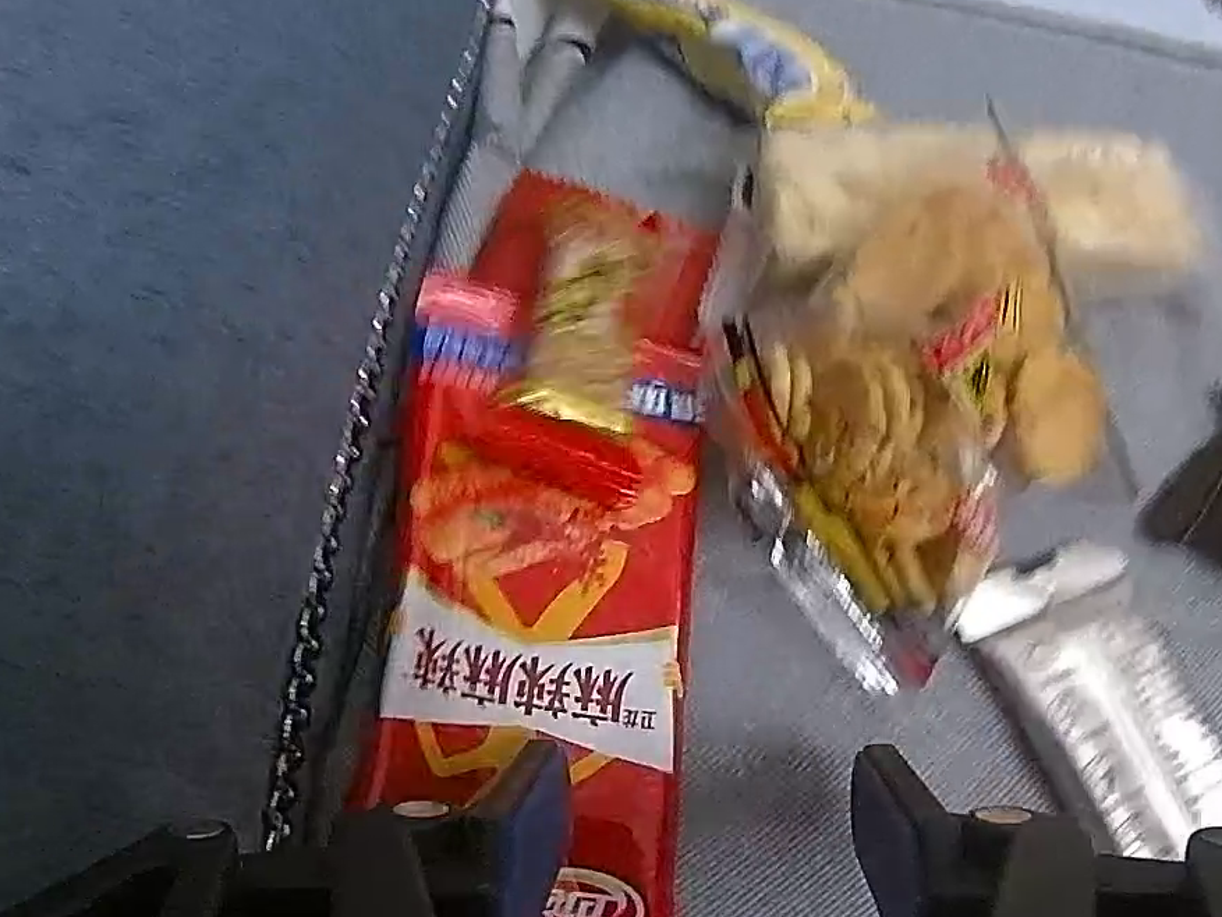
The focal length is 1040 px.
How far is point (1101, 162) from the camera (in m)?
0.230
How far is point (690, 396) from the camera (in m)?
0.203
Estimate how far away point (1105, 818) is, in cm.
17.3
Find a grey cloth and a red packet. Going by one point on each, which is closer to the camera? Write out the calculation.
Grey cloth: pixel (50, 10), depth ≈ 8.5 cm
Red packet: pixel (546, 601), depth ≈ 17.4 cm
Depths: 8.5 < 17.4
Answer: grey cloth
